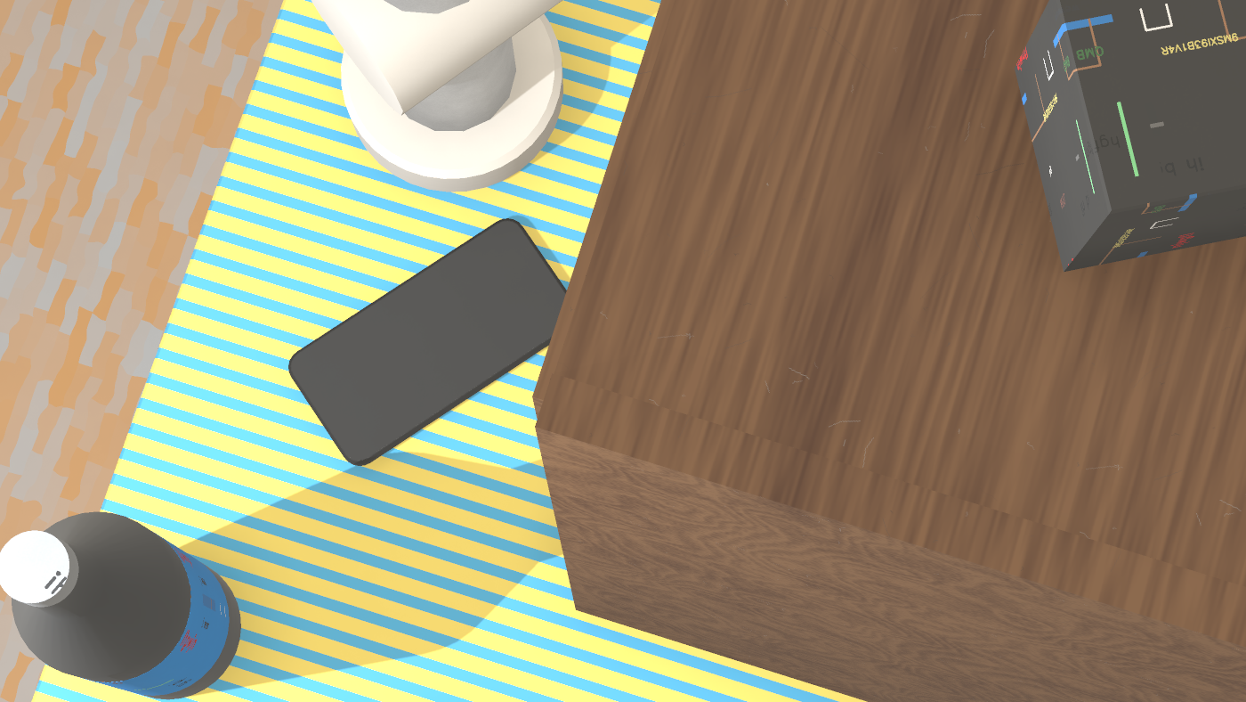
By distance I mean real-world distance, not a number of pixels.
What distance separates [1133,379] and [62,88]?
1440 mm

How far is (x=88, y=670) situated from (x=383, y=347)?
0.934 feet

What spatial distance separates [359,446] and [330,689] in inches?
5.14

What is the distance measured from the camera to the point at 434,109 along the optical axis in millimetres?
1252

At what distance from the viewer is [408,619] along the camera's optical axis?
1.274 meters

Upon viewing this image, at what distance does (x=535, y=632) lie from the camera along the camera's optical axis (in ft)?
4.175

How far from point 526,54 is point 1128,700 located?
55.5cm

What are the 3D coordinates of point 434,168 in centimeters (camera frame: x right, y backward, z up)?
(-10.2, -128.7, 9.8)

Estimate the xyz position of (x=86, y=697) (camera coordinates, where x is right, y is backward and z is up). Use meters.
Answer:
(-0.285, -1.266, -0.184)

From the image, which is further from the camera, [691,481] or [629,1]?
[629,1]

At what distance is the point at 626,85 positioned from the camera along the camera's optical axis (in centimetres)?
133.3

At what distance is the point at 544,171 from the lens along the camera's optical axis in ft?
4.341

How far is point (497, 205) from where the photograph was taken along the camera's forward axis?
4.328 feet

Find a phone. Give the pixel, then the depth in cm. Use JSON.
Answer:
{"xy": [431, 342], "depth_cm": 129.6}

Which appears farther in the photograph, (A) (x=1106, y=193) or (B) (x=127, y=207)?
(B) (x=127, y=207)

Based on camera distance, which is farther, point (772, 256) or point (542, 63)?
point (542, 63)

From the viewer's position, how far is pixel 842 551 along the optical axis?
0.750 m

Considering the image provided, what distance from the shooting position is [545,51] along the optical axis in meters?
1.300
